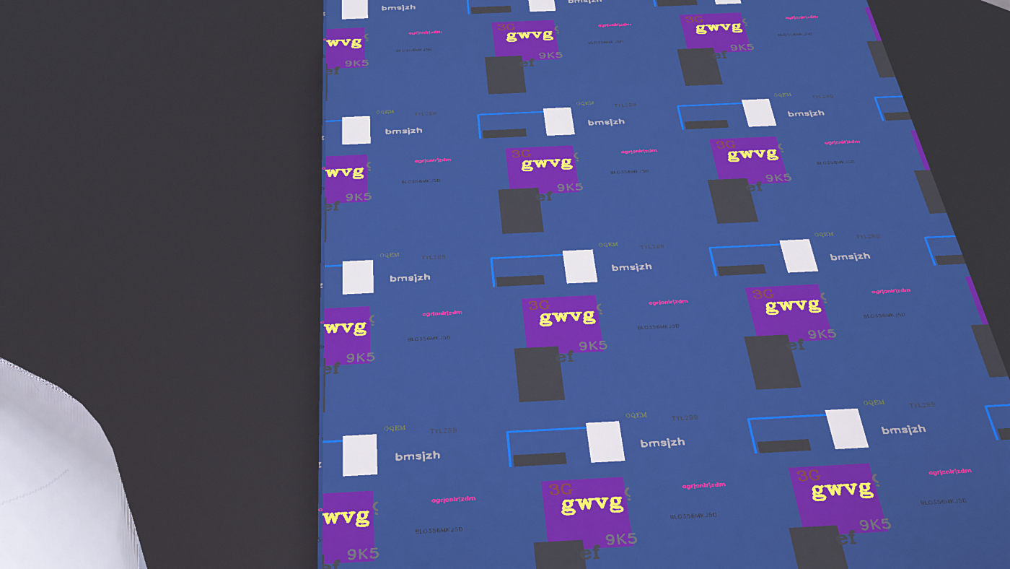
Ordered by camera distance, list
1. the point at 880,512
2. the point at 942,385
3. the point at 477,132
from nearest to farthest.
1. the point at 880,512
2. the point at 942,385
3. the point at 477,132

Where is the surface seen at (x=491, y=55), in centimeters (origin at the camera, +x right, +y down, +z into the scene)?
(-0.4, -6.6, 45.8)

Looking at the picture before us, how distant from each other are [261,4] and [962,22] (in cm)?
22.3

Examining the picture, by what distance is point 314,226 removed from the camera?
1.449 feet

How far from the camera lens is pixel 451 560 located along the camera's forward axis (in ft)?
1.117

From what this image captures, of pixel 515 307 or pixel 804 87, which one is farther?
pixel 804 87

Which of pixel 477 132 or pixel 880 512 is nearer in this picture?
pixel 880 512

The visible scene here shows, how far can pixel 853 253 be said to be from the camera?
0.404m

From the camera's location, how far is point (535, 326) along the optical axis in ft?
1.269

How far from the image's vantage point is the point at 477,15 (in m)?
0.472

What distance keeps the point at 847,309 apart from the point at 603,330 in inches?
2.38

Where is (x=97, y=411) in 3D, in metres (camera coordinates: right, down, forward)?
(-0.101, 0.032, 0.396)

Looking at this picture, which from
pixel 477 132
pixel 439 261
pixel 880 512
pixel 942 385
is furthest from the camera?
pixel 477 132

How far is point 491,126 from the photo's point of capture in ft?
1.434

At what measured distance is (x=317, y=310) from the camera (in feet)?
1.379

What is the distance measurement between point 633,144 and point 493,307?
7.1 centimetres

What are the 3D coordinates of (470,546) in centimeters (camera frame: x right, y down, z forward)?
(-0.8, 5.6, 34.3)

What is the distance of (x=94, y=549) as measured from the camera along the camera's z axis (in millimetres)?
228

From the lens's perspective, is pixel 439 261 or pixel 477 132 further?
pixel 477 132

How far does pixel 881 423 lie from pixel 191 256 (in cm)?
18.8

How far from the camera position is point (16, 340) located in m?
0.412

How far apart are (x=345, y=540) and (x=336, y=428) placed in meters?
0.031

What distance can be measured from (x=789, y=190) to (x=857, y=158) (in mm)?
23
